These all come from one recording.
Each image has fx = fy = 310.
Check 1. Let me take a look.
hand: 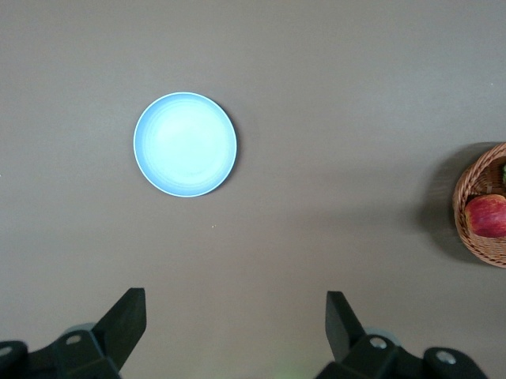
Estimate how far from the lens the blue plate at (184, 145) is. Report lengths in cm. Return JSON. {"value_cm": 60.3}
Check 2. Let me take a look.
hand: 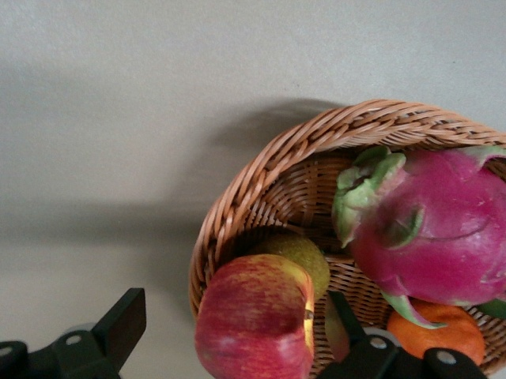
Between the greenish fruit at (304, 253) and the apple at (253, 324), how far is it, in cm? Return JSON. {"value_cm": 7.9}
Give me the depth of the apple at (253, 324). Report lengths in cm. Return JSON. {"value_cm": 14.2}
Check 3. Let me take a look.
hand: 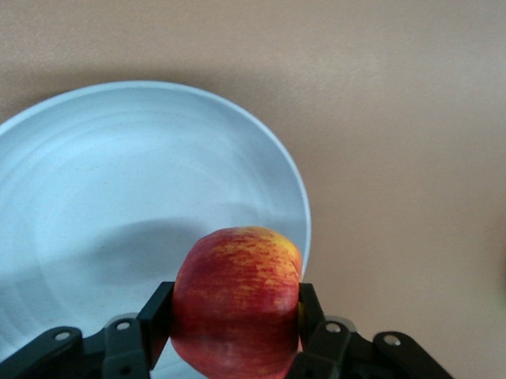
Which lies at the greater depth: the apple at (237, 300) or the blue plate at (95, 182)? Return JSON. {"value": "blue plate"}
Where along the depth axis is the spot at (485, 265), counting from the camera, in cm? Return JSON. {"value_cm": 40.2}
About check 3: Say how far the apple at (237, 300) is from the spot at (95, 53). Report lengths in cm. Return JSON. {"value_cm": 13.9}
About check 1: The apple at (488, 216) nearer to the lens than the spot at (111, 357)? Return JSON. {"value": false}
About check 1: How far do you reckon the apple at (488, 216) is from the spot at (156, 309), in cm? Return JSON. {"value_cm": 65.8}
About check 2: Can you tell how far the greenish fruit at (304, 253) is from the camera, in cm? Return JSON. {"value_cm": 21.0}
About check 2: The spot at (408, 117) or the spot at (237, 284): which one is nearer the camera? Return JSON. {"value": "spot at (237, 284)"}
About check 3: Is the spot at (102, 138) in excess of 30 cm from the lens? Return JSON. {"value": false}
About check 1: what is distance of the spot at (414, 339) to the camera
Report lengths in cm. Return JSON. {"value_cm": 66.1}
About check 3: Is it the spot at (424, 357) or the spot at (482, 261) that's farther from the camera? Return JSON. {"value": "spot at (482, 261)"}
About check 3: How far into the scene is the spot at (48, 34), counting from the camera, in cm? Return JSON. {"value_cm": 14.4}
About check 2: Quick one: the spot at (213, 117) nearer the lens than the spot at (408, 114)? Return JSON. {"value": false}
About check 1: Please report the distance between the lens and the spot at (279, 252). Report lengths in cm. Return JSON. {"value_cm": 63.9}
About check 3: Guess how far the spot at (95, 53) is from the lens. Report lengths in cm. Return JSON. {"value_cm": 15.3}
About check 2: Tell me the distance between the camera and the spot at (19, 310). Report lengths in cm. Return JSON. {"value_cm": 24.3}
